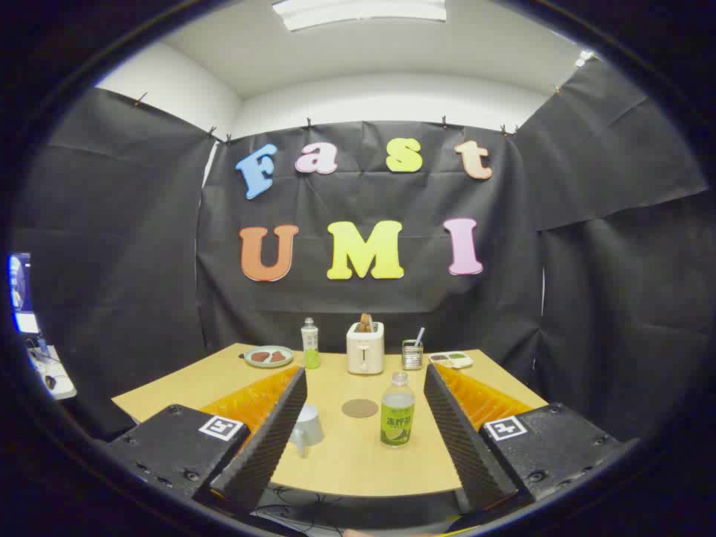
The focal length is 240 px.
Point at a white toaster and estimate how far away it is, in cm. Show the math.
Location: (364, 347)
Edge pixels: (346, 347), (383, 347)
Size in the image = 383 − 346 = 37 px
True size ≈ 12.4 cm
Depth = focal length × true size / size in the image = 240 × 12.4 / 37 = 80.4 cm
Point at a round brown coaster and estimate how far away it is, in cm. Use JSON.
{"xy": [360, 408], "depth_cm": 53.5}
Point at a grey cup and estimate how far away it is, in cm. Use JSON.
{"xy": [307, 429], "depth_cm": 36.2}
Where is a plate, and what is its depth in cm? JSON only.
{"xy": [268, 357], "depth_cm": 83.5}
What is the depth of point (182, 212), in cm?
99.7
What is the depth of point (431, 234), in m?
1.089
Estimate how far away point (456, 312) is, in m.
1.041
